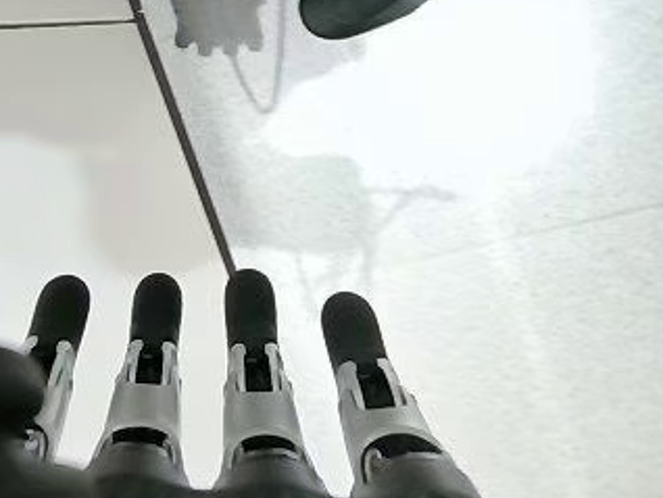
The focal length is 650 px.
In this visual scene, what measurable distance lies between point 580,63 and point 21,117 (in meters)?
0.482

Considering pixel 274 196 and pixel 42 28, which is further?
pixel 274 196

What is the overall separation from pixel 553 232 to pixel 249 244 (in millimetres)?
277

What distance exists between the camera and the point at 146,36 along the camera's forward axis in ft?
1.756

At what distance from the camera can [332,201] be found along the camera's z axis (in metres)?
0.662

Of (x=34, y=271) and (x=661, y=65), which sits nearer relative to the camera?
(x=34, y=271)

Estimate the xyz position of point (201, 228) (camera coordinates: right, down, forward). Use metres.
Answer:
(-0.109, -0.016, 0.555)

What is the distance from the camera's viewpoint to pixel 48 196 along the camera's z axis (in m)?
0.332

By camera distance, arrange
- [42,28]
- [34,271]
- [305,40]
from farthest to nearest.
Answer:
[305,40] > [42,28] > [34,271]

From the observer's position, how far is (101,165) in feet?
1.314

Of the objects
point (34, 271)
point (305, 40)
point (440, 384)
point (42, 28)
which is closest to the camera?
point (34, 271)

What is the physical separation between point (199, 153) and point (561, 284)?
0.357 m

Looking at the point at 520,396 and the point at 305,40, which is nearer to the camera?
the point at 305,40

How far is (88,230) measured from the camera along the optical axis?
0.368 m

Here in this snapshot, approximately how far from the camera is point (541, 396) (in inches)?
28.89

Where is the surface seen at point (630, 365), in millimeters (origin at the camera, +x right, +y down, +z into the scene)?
(262, 100, 720)

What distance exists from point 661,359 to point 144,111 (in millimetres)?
526

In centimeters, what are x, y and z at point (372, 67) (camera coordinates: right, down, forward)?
(3.7, -16.8, 61.7)

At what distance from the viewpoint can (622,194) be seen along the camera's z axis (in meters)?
0.661

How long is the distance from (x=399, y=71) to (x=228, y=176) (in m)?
0.188

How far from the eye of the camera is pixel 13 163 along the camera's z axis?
306mm

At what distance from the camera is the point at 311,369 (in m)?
0.729

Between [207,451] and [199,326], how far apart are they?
0.087 metres
